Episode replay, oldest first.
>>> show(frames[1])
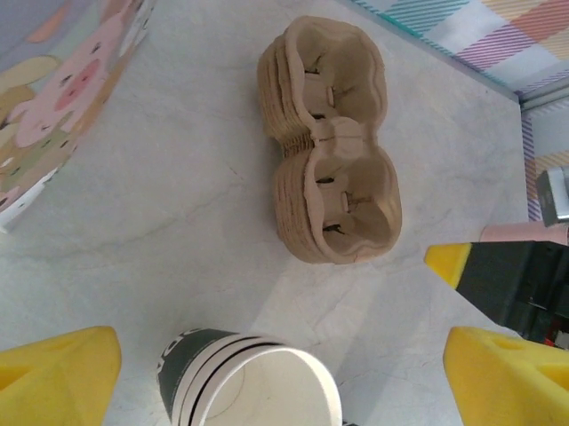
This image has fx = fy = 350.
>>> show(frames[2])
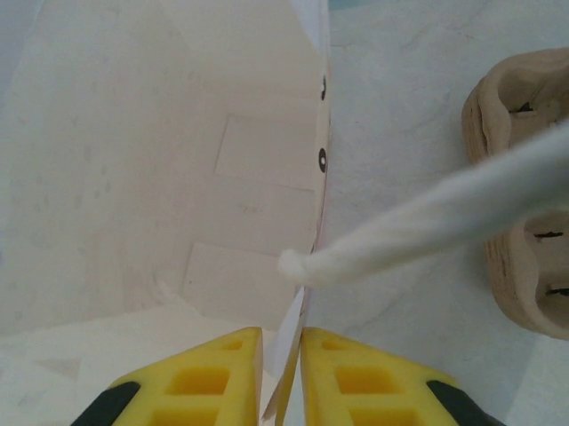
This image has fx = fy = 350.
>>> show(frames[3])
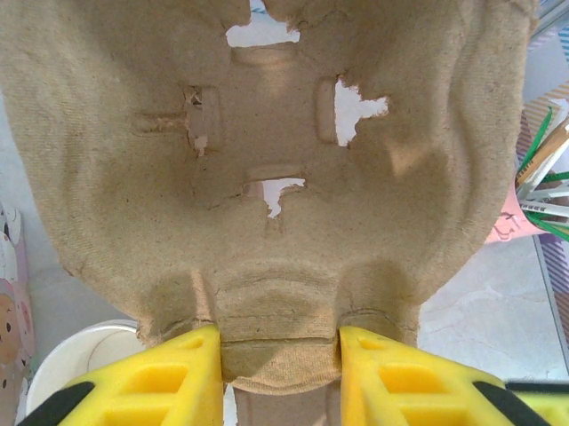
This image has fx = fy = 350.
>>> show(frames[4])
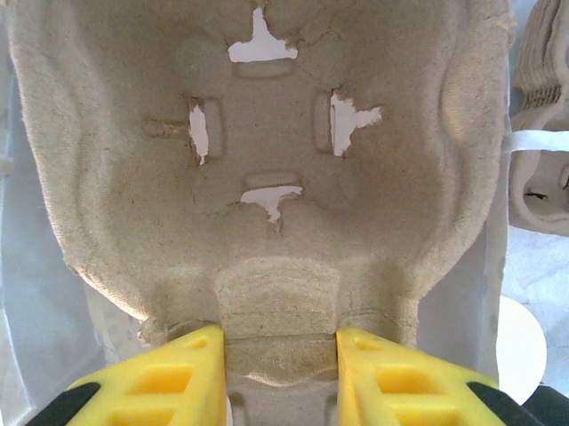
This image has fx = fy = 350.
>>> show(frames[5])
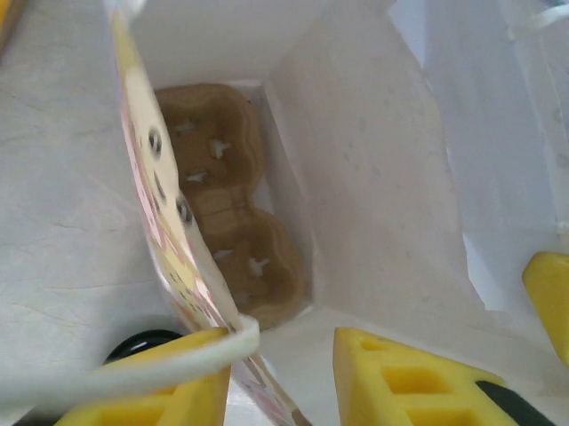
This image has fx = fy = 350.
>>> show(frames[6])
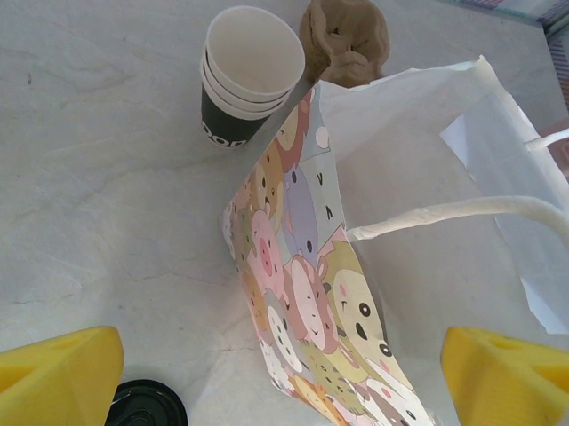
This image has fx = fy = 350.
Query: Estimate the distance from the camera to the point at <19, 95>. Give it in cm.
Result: The camera is 36.1 cm from the point at <19, 95>.
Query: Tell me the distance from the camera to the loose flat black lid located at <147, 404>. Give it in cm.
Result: Looks like 31.0 cm.
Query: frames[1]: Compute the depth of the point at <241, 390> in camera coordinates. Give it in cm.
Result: About 27.8 cm from the camera.
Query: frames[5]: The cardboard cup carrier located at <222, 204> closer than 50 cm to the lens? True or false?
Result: True.
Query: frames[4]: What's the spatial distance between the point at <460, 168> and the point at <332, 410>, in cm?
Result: About 6.7 cm apart.
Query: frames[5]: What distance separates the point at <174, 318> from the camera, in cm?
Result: About 32.7 cm.
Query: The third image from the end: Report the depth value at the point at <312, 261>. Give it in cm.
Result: 7.8 cm, roughly.
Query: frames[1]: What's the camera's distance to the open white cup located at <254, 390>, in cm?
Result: The open white cup located at <254, 390> sits about 26.7 cm away.
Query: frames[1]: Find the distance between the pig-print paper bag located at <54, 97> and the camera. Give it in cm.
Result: The pig-print paper bag located at <54, 97> sits about 12.6 cm away.
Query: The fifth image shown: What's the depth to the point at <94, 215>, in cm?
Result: 30.9 cm from the camera.
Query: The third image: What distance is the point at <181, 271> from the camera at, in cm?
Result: 8.0 cm or so.
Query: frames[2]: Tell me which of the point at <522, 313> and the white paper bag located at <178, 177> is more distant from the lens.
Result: That's the white paper bag located at <178, 177>.
